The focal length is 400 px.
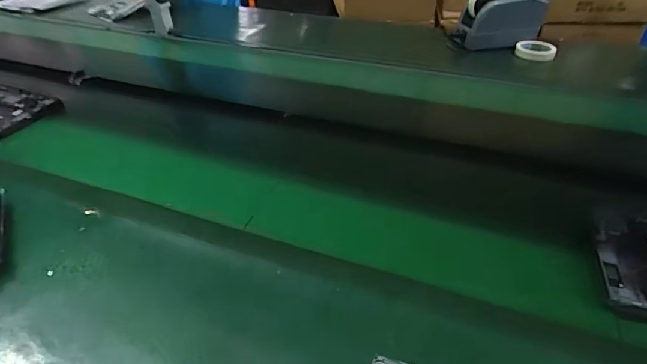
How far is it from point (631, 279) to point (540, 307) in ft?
1.385

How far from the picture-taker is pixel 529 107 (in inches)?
46.62

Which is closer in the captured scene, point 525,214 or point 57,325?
point 57,325

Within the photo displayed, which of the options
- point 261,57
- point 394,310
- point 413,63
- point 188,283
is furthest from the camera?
point 261,57

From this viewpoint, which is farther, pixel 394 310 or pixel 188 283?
pixel 188 283

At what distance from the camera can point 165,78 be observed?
5.676ft

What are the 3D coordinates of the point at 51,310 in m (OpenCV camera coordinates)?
(-0.349, 0.165, 0.519)

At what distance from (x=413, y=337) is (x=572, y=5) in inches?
57.54

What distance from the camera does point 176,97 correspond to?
1.787 meters

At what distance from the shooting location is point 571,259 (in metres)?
0.808

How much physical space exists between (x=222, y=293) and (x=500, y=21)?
1.026 meters

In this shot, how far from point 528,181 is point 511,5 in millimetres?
475

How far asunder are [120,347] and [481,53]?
1209mm

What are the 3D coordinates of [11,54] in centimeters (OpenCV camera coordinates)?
(-141.4, -57.6, 183.4)

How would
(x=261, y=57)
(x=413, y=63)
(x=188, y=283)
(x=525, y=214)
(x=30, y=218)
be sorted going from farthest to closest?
(x=261, y=57) > (x=413, y=63) > (x=525, y=214) > (x=30, y=218) > (x=188, y=283)

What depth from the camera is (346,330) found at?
483mm

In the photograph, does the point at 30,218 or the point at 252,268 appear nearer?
the point at 252,268

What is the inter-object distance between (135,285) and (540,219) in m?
0.855

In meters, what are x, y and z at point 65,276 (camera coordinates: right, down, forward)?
(-0.353, 0.129, 0.554)

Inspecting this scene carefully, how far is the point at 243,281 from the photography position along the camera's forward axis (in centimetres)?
53.7

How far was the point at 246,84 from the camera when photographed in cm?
179.5

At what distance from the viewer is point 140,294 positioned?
53.8 cm

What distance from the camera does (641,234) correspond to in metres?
0.567
